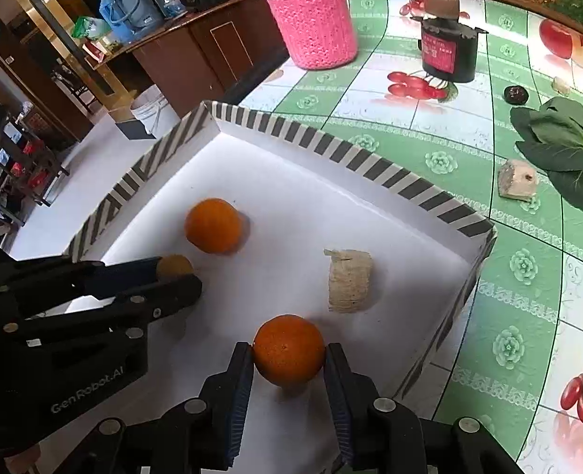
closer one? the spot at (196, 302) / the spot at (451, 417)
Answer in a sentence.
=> The spot at (451, 417) is closer.
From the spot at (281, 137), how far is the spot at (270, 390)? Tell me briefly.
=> Just about 15.5 centimetres.
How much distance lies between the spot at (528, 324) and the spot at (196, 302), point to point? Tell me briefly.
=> Straight line: 19.4 centimetres.
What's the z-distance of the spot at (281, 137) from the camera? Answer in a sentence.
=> I'd estimate 18.8 centimetres.
